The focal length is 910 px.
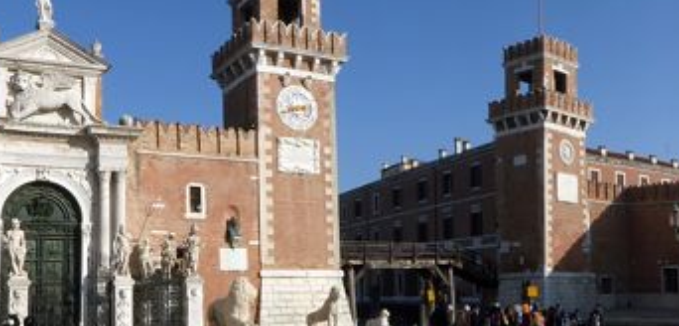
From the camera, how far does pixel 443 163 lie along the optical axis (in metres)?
54.5

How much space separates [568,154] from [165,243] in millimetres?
23730

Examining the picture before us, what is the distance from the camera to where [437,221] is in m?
53.9

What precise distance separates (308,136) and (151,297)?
25.7 feet

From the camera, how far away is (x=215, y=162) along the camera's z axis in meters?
28.2

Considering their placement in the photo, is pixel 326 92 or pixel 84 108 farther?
pixel 326 92

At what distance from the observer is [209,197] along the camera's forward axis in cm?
2787

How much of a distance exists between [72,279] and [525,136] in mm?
24809

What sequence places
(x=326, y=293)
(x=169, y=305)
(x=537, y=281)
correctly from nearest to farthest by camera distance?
(x=169, y=305), (x=326, y=293), (x=537, y=281)

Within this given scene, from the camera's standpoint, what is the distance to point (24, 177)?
81.7 feet

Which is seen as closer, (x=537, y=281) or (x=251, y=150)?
(x=251, y=150)

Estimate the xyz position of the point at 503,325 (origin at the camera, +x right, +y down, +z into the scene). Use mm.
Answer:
(4116, 4069, 22487)

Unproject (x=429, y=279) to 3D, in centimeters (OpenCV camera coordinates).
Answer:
(450, 579, 4493)

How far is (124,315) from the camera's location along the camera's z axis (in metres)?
22.8

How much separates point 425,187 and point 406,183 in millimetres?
3033

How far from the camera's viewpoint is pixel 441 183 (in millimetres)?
54305

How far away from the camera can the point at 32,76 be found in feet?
82.9

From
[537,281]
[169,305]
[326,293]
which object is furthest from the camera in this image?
[537,281]

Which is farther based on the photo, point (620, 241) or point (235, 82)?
point (620, 241)

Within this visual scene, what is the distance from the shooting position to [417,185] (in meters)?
57.1

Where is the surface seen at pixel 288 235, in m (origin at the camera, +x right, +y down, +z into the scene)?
(-1.59, 2.30, 28.93)

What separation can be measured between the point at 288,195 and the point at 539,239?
17.2 metres

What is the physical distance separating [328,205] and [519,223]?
16.4m
